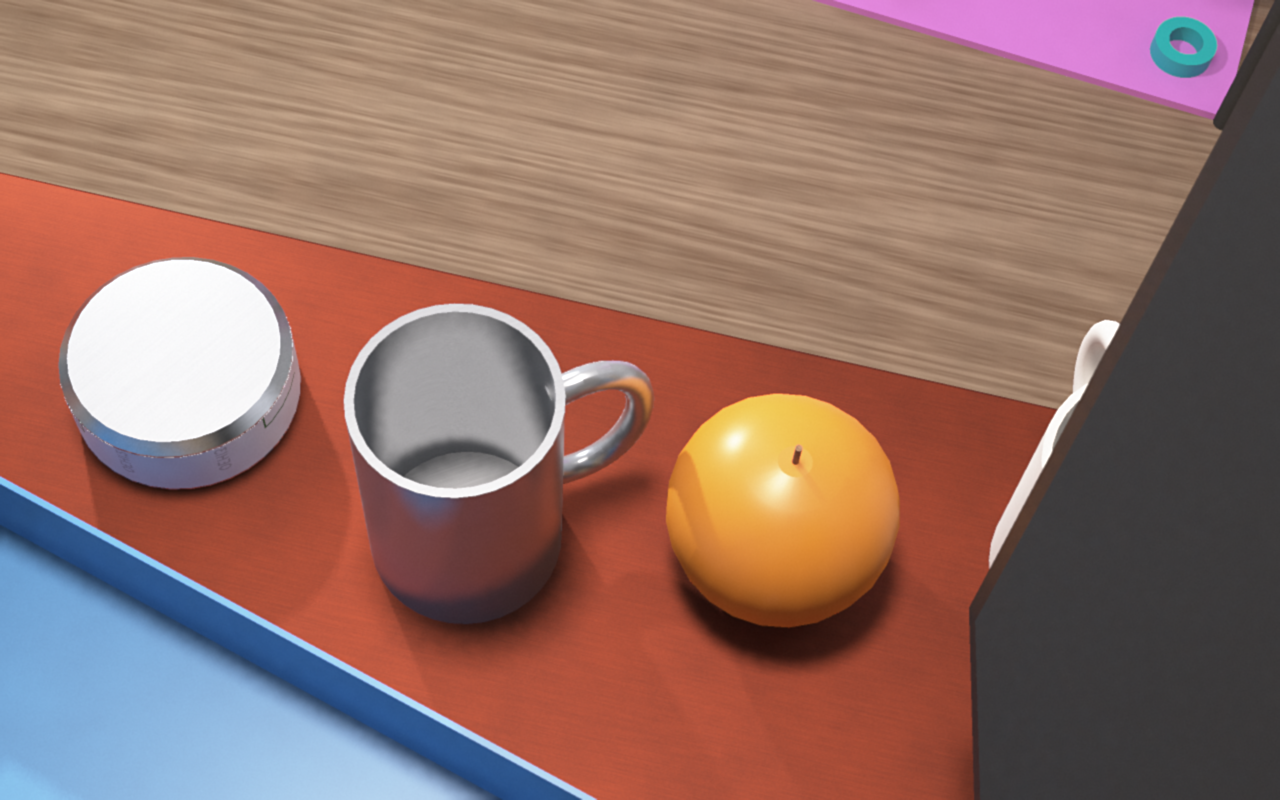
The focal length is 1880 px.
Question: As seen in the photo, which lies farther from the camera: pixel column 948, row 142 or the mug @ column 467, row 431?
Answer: pixel column 948, row 142

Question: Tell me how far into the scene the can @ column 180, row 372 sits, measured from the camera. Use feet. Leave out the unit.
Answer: 2.2

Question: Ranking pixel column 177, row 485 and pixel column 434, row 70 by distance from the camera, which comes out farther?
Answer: pixel column 434, row 70

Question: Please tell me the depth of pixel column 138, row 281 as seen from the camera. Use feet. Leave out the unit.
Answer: 2.3

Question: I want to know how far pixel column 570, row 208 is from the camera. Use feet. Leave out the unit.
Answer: 5.4

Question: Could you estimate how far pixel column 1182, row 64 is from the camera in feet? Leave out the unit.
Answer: 5.7

